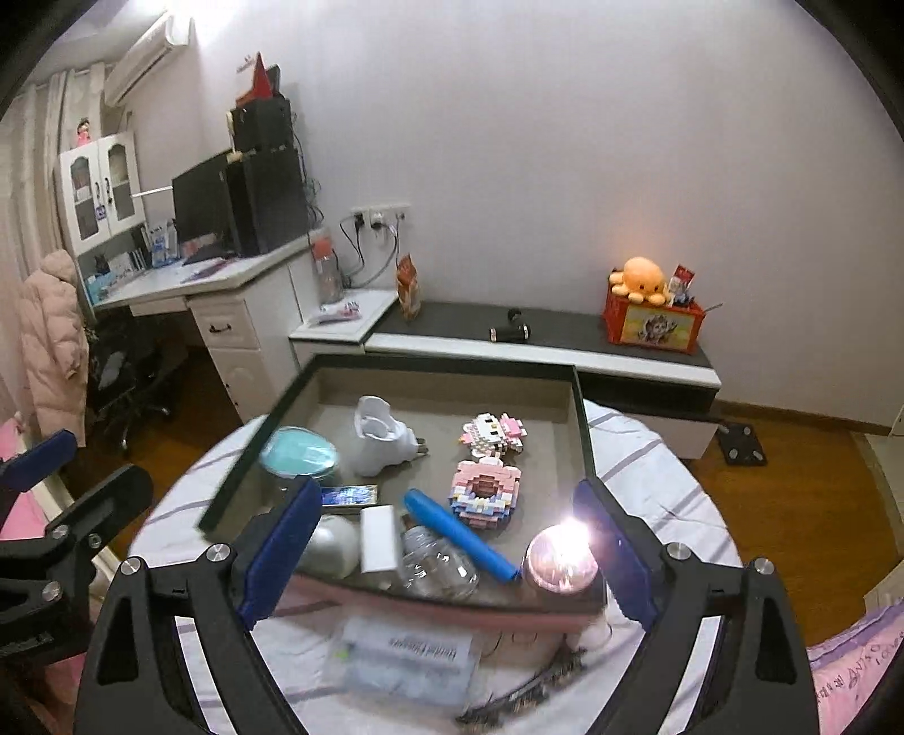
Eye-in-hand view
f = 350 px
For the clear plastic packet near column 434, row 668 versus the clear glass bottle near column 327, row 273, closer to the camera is the clear plastic packet.
